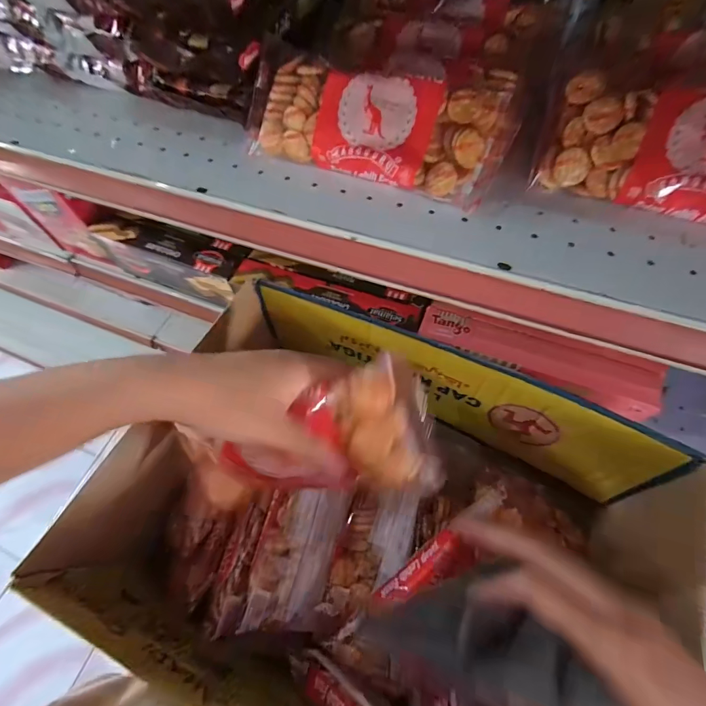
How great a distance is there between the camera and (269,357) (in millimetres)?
241

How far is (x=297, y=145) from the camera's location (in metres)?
0.30

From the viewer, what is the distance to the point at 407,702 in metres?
0.29

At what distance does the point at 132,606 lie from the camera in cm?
28.8

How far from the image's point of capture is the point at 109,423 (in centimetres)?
22.6

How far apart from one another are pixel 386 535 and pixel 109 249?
48.3 cm

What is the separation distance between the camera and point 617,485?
0.32 metres

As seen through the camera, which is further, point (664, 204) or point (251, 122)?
point (251, 122)

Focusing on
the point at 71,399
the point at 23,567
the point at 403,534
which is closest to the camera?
the point at 71,399

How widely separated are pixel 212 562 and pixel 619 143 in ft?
1.51

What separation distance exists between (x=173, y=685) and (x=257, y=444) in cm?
15.2

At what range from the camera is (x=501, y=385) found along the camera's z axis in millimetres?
317

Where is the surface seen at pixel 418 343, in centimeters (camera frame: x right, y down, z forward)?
(6.0, -0.9, 34.2)

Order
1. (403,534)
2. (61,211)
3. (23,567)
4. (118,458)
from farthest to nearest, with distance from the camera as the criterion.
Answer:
(61,211) → (403,534) → (118,458) → (23,567)

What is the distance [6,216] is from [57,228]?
0.409 feet

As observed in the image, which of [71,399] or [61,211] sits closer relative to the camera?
[71,399]

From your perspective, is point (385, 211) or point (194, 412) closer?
point (194, 412)

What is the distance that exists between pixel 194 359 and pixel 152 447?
5.13 inches

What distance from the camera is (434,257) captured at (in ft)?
0.95

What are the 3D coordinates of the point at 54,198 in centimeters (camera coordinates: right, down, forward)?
(-34.7, -18.0, 42.9)

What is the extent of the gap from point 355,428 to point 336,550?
16.2 cm

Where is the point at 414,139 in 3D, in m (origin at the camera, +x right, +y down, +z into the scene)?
(0.045, -0.157, 0.270)

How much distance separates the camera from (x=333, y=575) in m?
0.32
